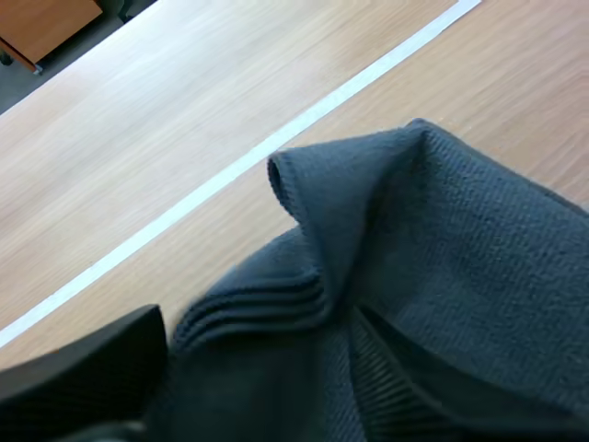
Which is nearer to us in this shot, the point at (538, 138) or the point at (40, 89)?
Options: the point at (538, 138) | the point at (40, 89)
the point at (538, 138)
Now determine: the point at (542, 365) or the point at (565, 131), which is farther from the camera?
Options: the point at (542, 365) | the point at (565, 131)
the point at (565, 131)
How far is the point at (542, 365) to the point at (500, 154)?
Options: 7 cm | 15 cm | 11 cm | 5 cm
11 cm
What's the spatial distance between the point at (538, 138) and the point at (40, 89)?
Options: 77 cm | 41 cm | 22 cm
41 cm
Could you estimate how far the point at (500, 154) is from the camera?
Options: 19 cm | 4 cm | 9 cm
19 cm
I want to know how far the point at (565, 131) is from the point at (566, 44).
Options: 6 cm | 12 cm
6 cm
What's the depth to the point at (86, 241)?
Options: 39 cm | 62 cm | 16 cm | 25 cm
25 cm
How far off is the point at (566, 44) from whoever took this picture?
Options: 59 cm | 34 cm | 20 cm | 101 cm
20 cm
